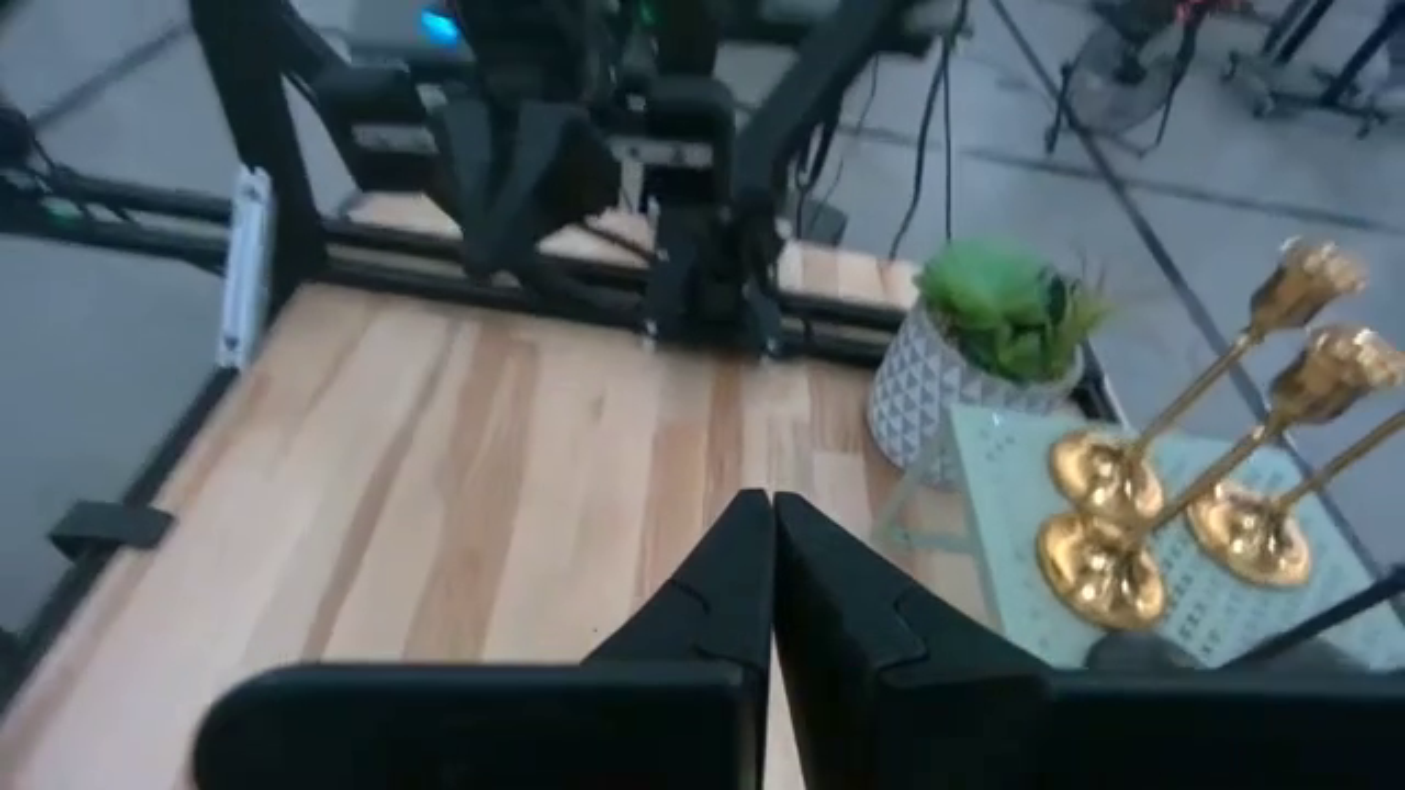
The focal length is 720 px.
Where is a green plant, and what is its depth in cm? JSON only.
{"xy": [1013, 310], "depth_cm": 50.2}
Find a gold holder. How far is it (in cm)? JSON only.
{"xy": [1100, 464], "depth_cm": 39.7}
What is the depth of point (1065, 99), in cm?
305.0
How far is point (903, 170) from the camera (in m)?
2.679
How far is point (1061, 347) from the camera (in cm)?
50.5
